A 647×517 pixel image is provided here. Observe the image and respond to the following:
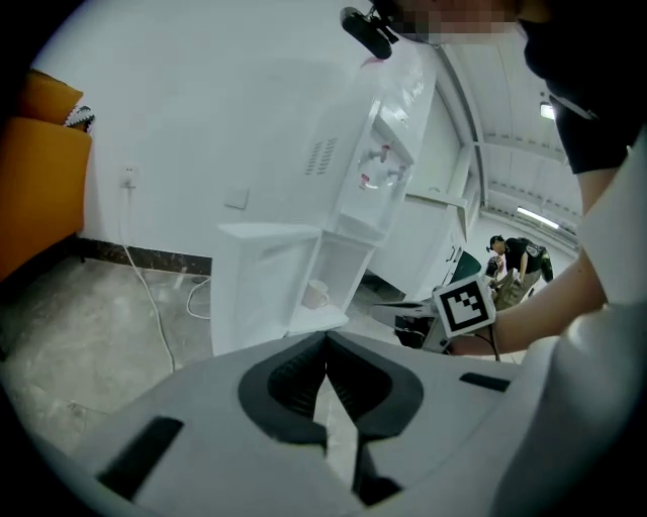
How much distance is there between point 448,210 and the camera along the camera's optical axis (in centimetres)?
67.2

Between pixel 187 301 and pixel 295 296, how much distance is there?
452 mm

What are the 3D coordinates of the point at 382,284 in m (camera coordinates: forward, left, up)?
(1.326, -0.531, -0.241)

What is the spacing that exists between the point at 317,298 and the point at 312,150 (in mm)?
547

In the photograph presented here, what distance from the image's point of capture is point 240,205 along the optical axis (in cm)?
58.6

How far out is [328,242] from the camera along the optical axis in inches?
26.44

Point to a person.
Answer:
(517, 256)

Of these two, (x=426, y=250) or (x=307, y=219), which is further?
(x=426, y=250)

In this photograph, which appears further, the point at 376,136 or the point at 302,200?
the point at 302,200

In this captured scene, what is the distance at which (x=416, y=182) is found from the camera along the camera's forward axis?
1.347 m

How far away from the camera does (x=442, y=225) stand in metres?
0.699

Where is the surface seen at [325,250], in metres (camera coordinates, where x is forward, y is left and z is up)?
(0.683, -0.004, 0.031)

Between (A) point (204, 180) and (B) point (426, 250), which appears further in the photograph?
(B) point (426, 250)

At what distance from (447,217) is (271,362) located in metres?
0.957

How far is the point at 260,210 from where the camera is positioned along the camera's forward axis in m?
0.640

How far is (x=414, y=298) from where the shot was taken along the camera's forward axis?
0.784m

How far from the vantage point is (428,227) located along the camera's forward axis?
30.05 inches

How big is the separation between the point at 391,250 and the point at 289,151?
810 millimetres
